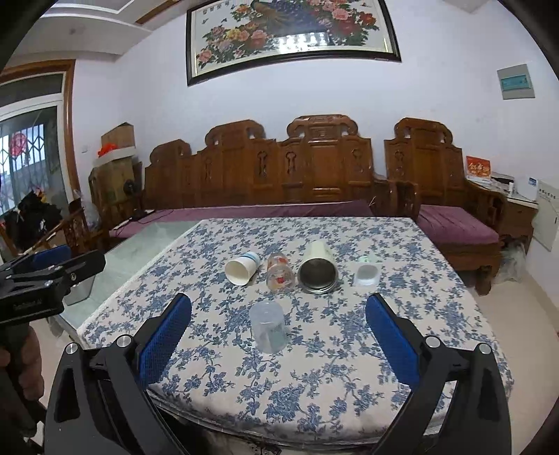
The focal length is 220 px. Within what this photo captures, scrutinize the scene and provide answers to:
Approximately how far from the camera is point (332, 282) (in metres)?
0.471

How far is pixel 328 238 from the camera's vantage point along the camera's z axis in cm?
72.4

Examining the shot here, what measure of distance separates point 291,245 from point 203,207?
1.289 metres

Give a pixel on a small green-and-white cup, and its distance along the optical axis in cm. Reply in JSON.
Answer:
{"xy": [367, 270], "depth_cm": 46.3}

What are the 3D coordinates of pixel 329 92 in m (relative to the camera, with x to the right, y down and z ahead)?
(0.382, -1.057, 1.299)

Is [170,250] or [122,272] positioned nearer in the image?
[122,272]

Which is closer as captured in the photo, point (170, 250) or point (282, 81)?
point (170, 250)

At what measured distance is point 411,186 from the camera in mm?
882

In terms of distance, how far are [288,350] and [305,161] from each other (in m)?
1.381

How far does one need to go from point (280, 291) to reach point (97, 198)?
2136 millimetres

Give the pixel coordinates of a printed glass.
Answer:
[280,272]

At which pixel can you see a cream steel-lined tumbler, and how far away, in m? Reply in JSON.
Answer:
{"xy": [318, 268], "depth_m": 0.489}

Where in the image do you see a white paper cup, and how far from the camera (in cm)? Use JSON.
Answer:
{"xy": [242, 268], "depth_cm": 51.4}

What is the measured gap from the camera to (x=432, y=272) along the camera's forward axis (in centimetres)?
47.0

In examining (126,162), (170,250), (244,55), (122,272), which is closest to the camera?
(122,272)

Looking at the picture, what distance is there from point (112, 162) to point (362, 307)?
7.389 ft

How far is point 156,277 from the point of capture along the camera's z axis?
58.2cm

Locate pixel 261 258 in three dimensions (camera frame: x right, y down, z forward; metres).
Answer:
(-0.050, 0.067, 0.647)

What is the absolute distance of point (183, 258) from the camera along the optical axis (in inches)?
27.02

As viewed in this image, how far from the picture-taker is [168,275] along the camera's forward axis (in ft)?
1.907

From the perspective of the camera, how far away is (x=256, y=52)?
4.138ft
